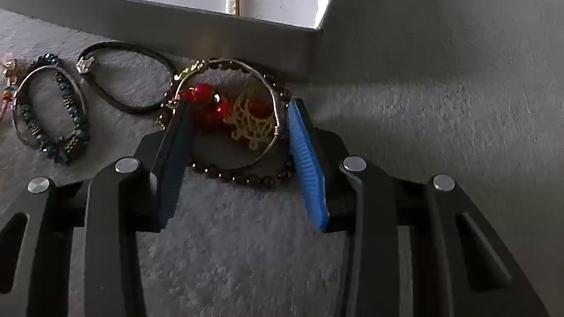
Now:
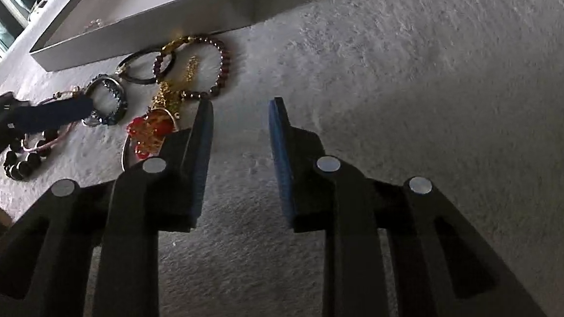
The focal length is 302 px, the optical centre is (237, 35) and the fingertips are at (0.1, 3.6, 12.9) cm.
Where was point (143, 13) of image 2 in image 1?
[139, 2]
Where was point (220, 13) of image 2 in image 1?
[273, 50]
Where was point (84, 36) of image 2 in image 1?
out of view
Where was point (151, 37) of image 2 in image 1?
[141, 33]
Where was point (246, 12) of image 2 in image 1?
[303, 58]
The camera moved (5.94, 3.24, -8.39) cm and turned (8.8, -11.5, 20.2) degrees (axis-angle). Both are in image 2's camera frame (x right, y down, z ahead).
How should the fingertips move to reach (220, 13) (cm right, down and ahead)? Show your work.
In image 1: (273, 50)
Lens distortion: small
Corrected for the turn = (273, 50) rotated by (-8.8, 11.5, -20.2) degrees = (349, 73)
Parallax in x = 349 - 220 = 129 px
Pixels from centre = 349 - 237 = 112 px
Depth = (focal length · move right - pixels from centre · move ahead) / parallax = (302 · 5.94 - 112 · (-8.39)) / 129 = (1793.88 - (-939.68)) / 129 = 2733.56 / 129 = 21.2 cm
Right of the camera = (x - centre x) · depth / focal length = (220 - 237) · 21.2 / 302 = -1.2 cm
Down from the camera = (y - centre y) · depth / focal length = (13 - 35) · 21.2 / 302 = -1.5 cm
From the fingertips = (right, down, depth) - fingertips = (-1.2, -1.5, 21.2) - (0.1, 3.6, 12.9) = (-1.3, -5.1, 8.3) cm
Is that point where the fingertips would close? no
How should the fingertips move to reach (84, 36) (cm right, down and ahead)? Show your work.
In image 1: out of view, so can't triangulate
Depth ≈ 25.4 cm
Right of the camera ≈ -14.2 cm
Down from the camera ≈ 0.1 cm
From the fingertips = (right, down, depth) - fingertips = (-14.2, 0.1, 25.4) - (0.1, 3.6, 12.9) = (-14.3, -3.5, 12.5) cm
Is that point where the fingertips would close? no
